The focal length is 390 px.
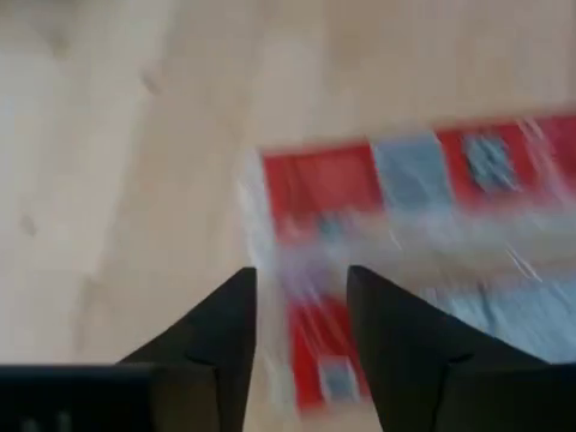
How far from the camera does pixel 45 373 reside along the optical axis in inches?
1.33

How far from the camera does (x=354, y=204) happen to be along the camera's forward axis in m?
0.169

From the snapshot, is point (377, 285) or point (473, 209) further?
point (473, 209)

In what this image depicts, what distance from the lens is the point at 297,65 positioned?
0.596 feet

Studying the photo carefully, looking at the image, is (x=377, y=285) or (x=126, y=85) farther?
(x=126, y=85)

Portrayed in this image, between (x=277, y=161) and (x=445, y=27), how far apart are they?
0.101m

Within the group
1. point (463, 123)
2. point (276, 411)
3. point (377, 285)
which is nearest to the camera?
point (377, 285)

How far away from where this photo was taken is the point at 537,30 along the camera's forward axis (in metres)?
0.183

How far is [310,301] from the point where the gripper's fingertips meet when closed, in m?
0.054

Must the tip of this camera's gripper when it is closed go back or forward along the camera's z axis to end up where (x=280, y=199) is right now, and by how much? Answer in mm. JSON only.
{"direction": "forward", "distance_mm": 60}

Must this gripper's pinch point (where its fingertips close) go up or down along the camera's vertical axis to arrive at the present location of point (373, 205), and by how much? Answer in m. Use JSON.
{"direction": "up", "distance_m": 0.025}

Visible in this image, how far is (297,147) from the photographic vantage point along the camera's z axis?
0.174m

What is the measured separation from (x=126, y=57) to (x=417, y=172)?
5.75 inches

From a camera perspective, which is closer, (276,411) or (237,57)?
(276,411)

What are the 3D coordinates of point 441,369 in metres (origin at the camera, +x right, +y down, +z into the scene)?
(0.023, 0.023, 0.059)

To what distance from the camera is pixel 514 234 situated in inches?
6.53

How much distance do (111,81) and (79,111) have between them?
0.81 inches

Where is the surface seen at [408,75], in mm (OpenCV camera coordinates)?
(55, -64, 180)

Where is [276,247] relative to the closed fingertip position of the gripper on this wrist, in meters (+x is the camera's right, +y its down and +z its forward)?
(-0.009, -0.007, 0.056)

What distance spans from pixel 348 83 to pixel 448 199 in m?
0.068

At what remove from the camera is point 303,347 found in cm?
15.8

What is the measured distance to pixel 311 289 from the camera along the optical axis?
16.3cm

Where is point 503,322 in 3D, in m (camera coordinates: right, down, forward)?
(0.086, 0.043, 0.159)

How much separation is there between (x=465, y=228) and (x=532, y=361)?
0.375 feet

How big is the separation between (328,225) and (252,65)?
83 millimetres

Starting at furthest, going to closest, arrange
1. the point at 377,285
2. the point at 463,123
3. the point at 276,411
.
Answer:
the point at 463,123, the point at 276,411, the point at 377,285

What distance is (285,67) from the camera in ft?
0.595
